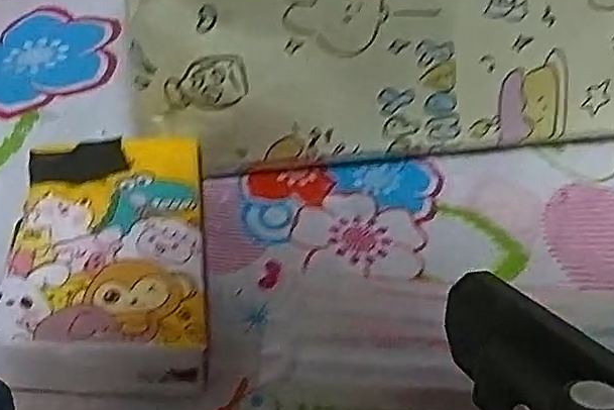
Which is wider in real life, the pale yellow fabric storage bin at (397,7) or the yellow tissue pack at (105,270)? the pale yellow fabric storage bin
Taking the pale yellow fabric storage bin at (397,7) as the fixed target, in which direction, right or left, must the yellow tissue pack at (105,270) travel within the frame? right
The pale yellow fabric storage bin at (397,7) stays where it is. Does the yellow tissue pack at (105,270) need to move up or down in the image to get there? up
